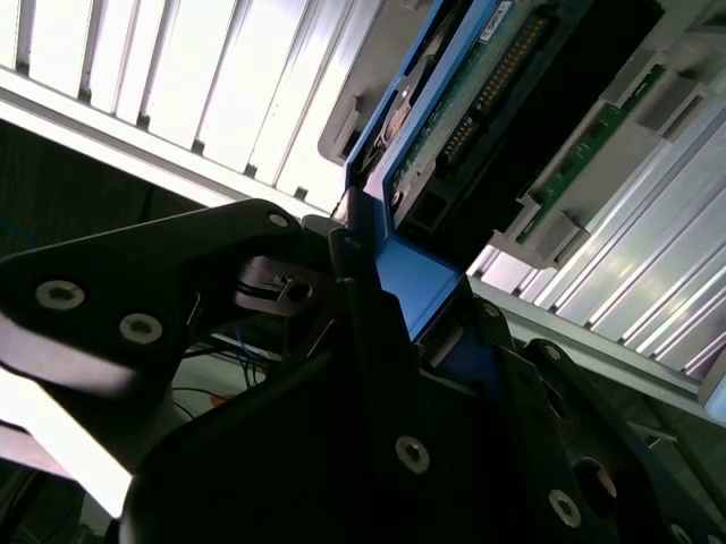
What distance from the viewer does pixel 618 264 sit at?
36.5 centimetres

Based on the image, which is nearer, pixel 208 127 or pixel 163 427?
pixel 163 427

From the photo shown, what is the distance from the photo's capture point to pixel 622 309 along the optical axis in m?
0.388

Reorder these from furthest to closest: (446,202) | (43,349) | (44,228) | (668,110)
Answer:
(44,228) > (668,110) > (446,202) > (43,349)

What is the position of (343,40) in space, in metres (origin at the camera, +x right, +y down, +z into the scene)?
(-0.012, -0.145, 0.283)

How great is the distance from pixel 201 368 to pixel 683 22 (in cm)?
140.5

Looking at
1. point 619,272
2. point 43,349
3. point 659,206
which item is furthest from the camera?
point 619,272

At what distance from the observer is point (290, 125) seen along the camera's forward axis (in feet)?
1.021

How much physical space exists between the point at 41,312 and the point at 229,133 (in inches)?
10.81

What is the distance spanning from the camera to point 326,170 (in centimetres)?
32.8

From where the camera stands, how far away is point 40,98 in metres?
0.303

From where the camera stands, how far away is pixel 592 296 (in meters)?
0.382

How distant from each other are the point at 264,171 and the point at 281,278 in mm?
240

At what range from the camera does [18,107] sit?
1.007 ft

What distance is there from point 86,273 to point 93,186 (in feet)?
4.431

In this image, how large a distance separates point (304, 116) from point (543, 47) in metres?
0.228

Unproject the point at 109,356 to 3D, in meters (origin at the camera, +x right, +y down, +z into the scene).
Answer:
(-0.036, 0.012, 0.064)

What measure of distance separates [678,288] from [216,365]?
124.2cm

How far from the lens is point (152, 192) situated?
47.71 inches

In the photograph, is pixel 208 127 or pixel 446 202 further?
pixel 208 127

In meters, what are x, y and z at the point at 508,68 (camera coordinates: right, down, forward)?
(0.035, -0.048, 0.107)

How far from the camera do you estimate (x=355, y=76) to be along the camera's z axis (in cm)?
28.9

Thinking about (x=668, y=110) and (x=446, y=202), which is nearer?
(x=446, y=202)
